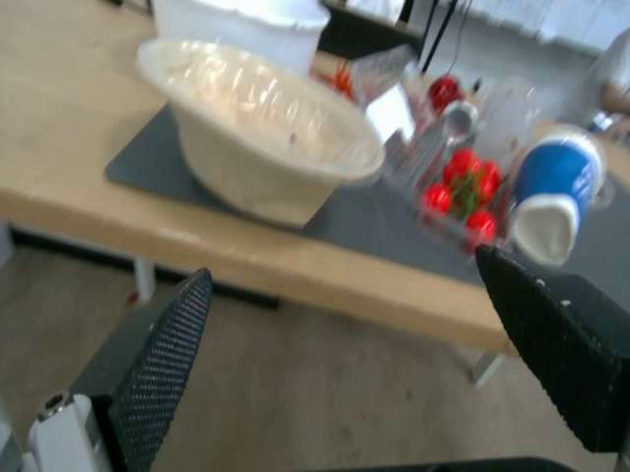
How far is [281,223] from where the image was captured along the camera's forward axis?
249 millimetres

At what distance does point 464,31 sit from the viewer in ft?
8.234

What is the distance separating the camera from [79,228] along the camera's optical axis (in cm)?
21.9

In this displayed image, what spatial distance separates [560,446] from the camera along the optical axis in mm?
1067

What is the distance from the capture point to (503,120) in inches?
16.47

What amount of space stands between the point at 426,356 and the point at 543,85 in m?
2.492

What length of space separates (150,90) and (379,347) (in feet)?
3.252

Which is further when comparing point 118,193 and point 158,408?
point 118,193

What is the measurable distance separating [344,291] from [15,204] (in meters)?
0.230

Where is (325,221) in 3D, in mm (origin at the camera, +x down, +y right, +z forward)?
(-14, 9, 274)

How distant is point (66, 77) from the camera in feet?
1.086

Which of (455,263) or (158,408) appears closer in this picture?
(158,408)

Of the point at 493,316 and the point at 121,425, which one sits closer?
the point at 121,425

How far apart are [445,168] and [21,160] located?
385 millimetres

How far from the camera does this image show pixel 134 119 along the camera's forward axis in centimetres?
30.8

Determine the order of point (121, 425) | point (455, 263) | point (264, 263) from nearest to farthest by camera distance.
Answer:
point (121, 425) → point (264, 263) → point (455, 263)

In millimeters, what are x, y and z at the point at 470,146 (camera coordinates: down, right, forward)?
(-99, 210, 433)

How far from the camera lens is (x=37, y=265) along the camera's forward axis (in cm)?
101.8

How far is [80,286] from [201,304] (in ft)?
3.794

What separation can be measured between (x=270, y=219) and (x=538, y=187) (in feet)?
0.877

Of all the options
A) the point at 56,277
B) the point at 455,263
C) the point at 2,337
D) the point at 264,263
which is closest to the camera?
the point at 264,263

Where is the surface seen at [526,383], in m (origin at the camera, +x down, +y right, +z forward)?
(0.404, 0.811, 1.221)

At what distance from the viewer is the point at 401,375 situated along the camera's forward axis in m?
1.102
